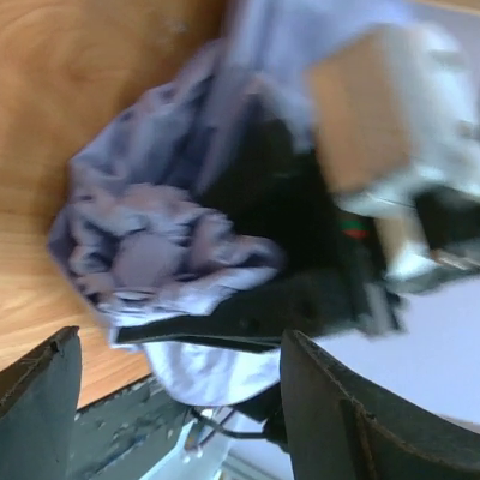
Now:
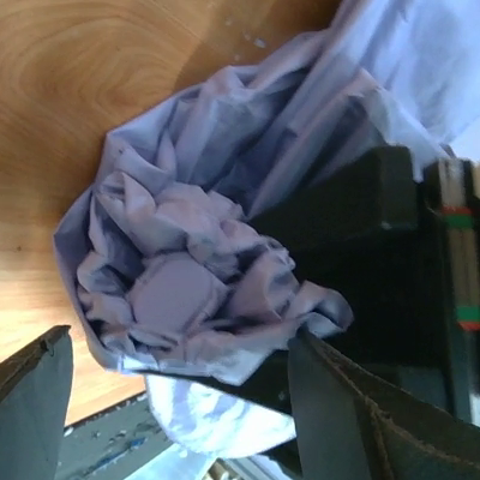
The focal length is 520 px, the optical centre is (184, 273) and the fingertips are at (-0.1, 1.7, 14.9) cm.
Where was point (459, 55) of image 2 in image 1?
[337, 46]
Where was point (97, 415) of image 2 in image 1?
[99, 402]
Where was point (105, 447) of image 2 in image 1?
[111, 441]
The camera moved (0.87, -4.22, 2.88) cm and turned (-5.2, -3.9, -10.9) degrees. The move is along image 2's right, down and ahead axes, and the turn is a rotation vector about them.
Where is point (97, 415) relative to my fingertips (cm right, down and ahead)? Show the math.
In image 1: (99, 402)
Lens distortion: small
With the camera's turn undone = (99, 402) rotated by (5.2, 3.9, 10.9) degrees = (118, 338)
Disparity in y = 338 − 415 = -77 px
Pixels from centre = 338 − 273 = 65 px
Depth = (focal length × move down − pixels from centre × move ahead) ÷ disparity = (520 × (-4.22) − 65 × 2.88) ÷ (-77) = (-2194.4 − 187.2) ÷ (-77) = -2381.6 ÷ (-77) = 30.9 cm
Right of the camera = (x − centre x) × depth ÷ focal length = (97 − 184) × 30.9 ÷ 520 = -5.2 cm
Down from the camera = (y − centre y) × depth ÷ focal length = (415 − 273) × 30.9 ÷ 520 = 8.4 cm
Offset = (right, down, depth) − fingertips = (-5.2, 8.4, 30.9) − (-0.1, 1.7, 14.9) = (-5.1, 6.7, 16.0) cm
Between the fingers? no
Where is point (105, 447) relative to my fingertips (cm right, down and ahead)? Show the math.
In image 1: (111, 441)
Lens distortion: small
With the camera's turn undone = (111, 441) rotated by (5.2, 3.9, 10.9) degrees = (123, 376)
Disparity in y = 376 − 447 = -71 px
Pixels from centre = 376 − 273 = 103 px
Depth = (focal length × move down − pixels from centre × move ahead) ÷ disparity = (520 × (-4.22) − 103 × 2.88) ÷ (-71) = (-2194.4 − 296.64) ÷ (-71) = -2491.04 ÷ (-71) = 35.1 cm
Right of the camera = (x − centre x) × depth ÷ focal length = (105 − 184) × 35.1 ÷ 520 = -5.3 cm
Down from the camera = (y − centre y) × depth ÷ focal length = (447 − 273) × 35.1 ÷ 520 = 11.7 cm
Offset = (right, down, depth) − fingertips = (-5.3, 11.7, 35.1) − (-0.1, 1.7, 14.9) = (-5.2, 10.0, 20.2) cm
Between the fingers? no
